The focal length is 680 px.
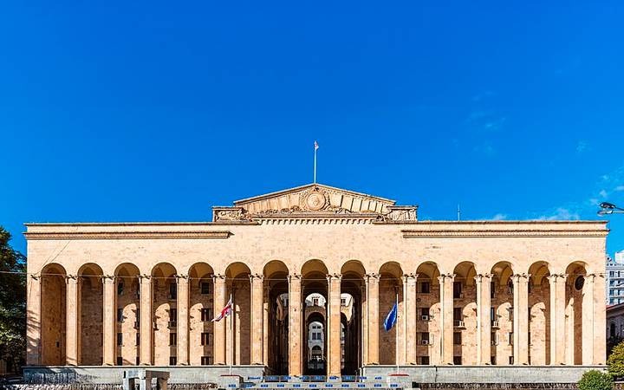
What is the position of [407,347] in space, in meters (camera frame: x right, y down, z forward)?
(6.99, 11.09, 49.66)

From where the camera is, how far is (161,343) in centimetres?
5322

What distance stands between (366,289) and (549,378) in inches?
558

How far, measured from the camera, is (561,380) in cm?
4744

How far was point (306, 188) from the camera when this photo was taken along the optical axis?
51594 millimetres

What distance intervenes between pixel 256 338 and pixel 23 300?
19998 mm

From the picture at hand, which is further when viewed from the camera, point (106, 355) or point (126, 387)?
point (106, 355)

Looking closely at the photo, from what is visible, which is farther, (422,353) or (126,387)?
(422,353)

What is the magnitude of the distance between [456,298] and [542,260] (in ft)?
24.7

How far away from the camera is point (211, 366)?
4909 cm

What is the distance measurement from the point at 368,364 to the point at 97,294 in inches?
873

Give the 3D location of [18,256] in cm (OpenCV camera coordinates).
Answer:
(-2463, 520, 5716)

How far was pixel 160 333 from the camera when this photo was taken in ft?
175

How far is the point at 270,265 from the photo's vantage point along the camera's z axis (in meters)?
52.7

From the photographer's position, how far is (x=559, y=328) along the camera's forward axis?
48.7 meters

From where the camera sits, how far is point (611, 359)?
4831 centimetres

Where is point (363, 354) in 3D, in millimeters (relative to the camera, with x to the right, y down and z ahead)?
(3839, 11905, 50688)

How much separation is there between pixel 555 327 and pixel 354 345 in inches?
968

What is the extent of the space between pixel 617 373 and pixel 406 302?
49.7 ft

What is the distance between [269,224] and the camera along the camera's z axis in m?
50.8

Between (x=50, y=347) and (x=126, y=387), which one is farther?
(x=50, y=347)
